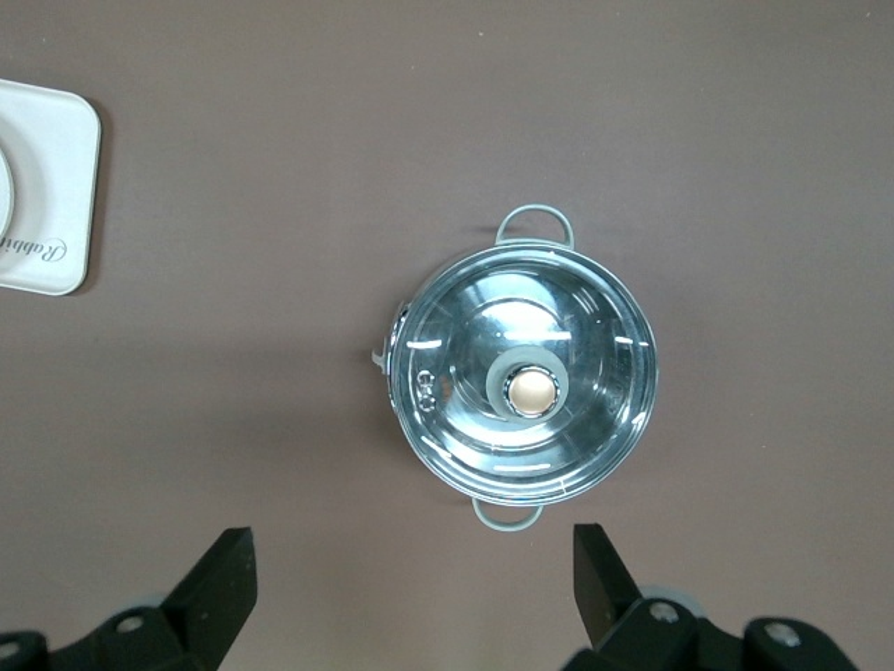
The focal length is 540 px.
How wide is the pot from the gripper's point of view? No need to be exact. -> Around 245 millimeters.
